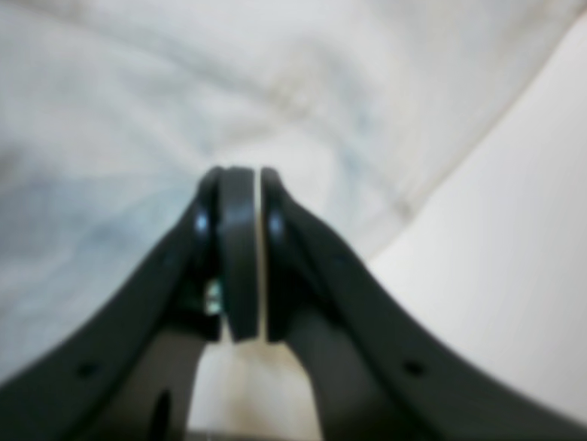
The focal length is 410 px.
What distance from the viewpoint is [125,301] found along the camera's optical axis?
0.232ft

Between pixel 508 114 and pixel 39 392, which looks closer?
pixel 39 392

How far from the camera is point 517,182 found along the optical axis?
17.1 cm

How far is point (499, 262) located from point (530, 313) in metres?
0.033

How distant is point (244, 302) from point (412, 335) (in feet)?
0.132

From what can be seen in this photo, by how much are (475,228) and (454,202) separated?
0.016 m

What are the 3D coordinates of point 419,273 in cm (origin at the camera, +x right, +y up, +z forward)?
(4.9, -2.1, 16.6)

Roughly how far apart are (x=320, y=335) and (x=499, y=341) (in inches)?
5.59

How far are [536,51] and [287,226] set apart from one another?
13.1 cm

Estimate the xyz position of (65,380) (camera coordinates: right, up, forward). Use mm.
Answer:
(-31, -22, 53)

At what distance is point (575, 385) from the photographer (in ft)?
0.701

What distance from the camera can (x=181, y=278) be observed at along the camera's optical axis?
0.259 ft

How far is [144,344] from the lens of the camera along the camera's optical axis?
6.1cm

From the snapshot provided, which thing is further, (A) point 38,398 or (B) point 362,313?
(B) point 362,313

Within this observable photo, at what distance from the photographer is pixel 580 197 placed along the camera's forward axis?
18.4 centimetres

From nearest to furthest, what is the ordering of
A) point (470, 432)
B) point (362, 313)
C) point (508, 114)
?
point (470, 432), point (362, 313), point (508, 114)

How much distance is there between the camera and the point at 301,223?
95 mm

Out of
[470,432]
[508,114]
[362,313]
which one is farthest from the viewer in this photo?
[508,114]

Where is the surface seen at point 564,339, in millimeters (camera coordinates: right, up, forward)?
(126, -56, 203)

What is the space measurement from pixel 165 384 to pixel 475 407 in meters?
0.049

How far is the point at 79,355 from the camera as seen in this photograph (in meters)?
0.058

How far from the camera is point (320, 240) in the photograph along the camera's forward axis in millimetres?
90

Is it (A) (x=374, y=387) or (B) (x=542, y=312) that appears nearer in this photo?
(A) (x=374, y=387)
